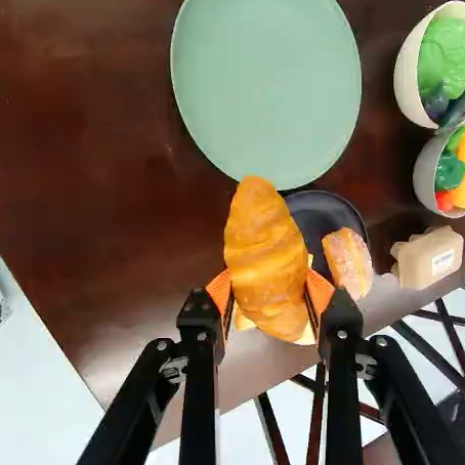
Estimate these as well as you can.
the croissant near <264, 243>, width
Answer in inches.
2.3 in
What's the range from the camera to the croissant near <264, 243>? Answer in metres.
0.166 m
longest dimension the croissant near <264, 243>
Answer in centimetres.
11.0 cm
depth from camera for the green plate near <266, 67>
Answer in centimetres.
30.6 cm
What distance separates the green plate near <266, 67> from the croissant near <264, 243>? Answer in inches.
10.3 in
